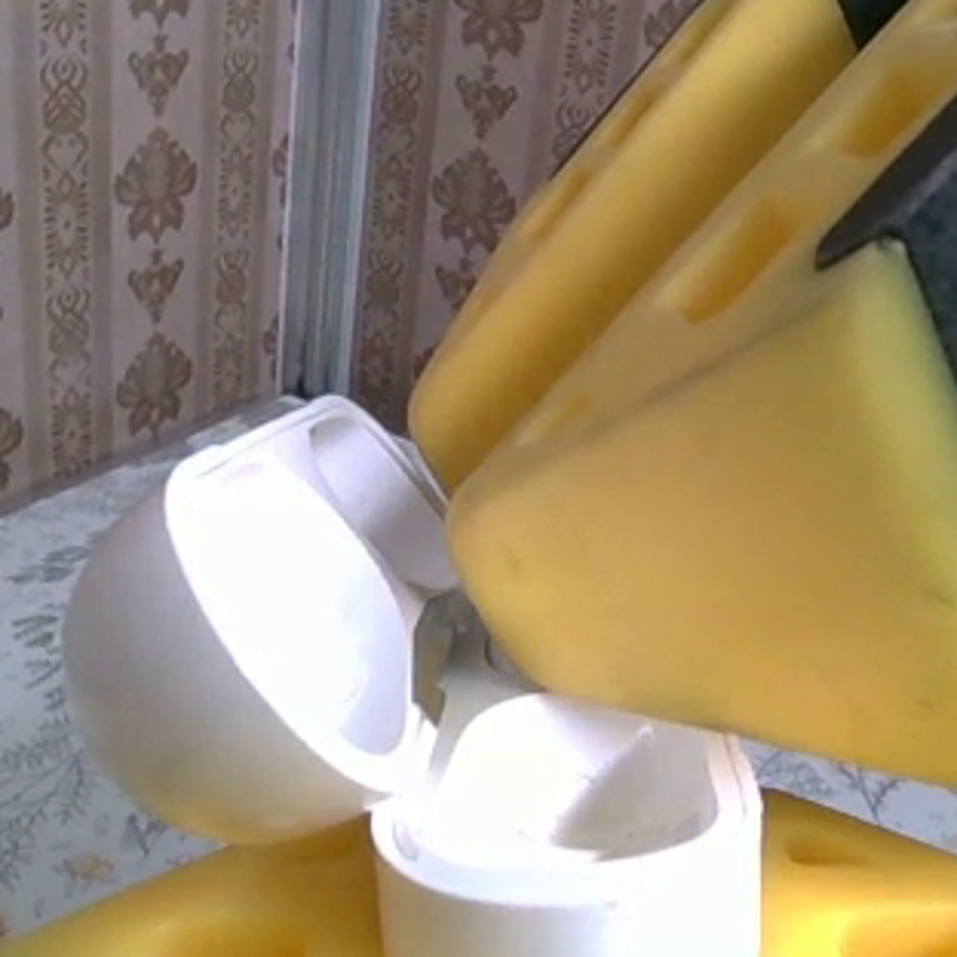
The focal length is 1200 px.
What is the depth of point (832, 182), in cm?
6.8
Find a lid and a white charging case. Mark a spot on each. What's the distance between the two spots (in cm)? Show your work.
Lid: at (243, 633), depth ≈ 5.7 cm
White charging case: at (556, 918), depth ≈ 5.5 cm
Offset across the image ≈ 2.0 cm
Depth offset = 5.7 − 5.5 = 0.2 cm
Total distance = √(offset across the image² + depth offset²) = √(2.0² + 0.2²) = 2.0 cm
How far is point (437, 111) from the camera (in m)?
0.82
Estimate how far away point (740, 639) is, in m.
0.07
